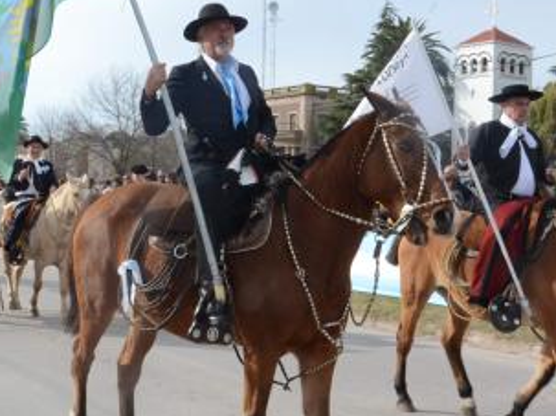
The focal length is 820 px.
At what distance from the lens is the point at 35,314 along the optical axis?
38.9 feet

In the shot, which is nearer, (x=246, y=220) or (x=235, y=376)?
(x=246, y=220)

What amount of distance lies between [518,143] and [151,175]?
1337cm

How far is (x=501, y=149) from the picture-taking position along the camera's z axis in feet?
23.0

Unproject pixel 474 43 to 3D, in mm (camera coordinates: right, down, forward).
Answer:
(14532, -12290, 61573)

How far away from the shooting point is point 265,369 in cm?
463

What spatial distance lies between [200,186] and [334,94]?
56482mm

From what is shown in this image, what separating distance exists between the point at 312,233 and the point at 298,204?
0.20 metres

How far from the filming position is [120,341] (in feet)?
33.0

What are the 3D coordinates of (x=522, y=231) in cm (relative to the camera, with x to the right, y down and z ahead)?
(194, 19, 668)

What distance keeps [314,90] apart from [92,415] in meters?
65.0

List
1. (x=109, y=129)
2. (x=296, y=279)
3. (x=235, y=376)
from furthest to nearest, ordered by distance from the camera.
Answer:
(x=109, y=129)
(x=235, y=376)
(x=296, y=279)

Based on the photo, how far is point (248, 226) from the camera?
4.74 meters

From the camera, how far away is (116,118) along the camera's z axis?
41321 millimetres

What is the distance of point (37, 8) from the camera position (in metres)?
5.10

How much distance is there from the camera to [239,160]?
4.84m

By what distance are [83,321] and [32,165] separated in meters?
6.99

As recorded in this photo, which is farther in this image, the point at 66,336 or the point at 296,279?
the point at 66,336

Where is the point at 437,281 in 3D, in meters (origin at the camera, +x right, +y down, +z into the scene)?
(1.42, 0.66, 7.45)

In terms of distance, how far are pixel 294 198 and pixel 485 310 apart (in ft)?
8.86

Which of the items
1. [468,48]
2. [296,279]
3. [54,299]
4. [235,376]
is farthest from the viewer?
[468,48]

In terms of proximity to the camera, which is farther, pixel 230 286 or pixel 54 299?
pixel 54 299

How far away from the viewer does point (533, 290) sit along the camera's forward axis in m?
6.49
